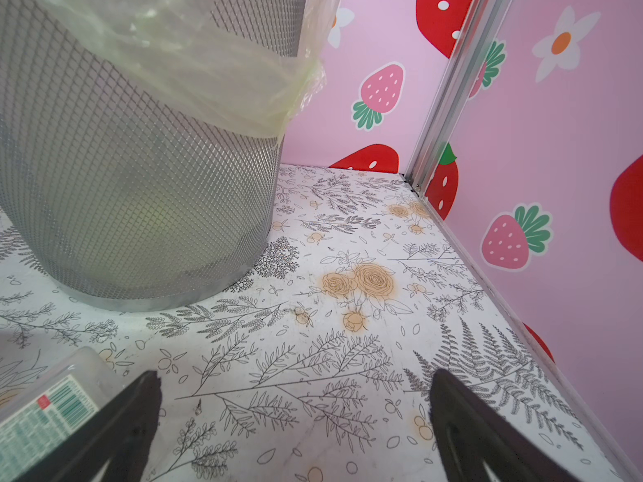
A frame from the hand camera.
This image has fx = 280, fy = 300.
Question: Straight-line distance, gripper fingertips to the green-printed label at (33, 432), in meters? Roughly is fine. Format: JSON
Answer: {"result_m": 0.17}

